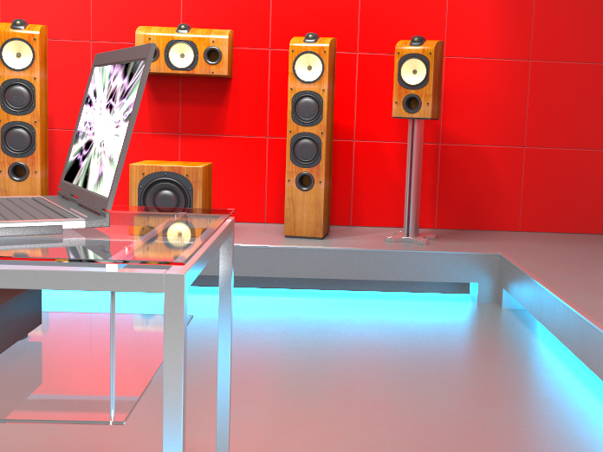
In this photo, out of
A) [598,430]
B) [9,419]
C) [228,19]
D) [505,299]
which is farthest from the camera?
[228,19]

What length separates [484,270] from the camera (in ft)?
12.2

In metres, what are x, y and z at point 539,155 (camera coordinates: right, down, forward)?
(1.39, -0.41, 4.40)

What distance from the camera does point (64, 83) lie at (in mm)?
4422

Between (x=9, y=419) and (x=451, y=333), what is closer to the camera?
(x=9, y=419)

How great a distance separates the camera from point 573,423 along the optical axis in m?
2.24

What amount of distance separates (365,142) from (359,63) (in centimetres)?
45

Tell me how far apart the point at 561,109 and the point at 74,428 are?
3.30m

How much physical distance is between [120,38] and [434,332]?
2.48 metres

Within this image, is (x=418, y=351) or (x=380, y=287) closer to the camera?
(x=418, y=351)

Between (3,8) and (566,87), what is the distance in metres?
3.21

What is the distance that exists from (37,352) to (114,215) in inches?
10.2

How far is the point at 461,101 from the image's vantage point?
4.37 metres

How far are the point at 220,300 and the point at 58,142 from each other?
10.7 feet

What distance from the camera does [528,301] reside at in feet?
10.4

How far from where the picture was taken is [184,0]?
434cm

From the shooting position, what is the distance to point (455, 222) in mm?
4471

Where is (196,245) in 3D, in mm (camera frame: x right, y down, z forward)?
(-145, 27, 1079)

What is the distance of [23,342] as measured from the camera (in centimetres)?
133

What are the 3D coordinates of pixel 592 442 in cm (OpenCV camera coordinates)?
(81, 61, 212)

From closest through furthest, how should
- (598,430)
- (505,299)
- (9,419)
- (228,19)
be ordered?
1. (9,419)
2. (598,430)
3. (505,299)
4. (228,19)

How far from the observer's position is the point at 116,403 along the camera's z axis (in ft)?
3.48

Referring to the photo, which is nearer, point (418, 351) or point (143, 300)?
point (418, 351)
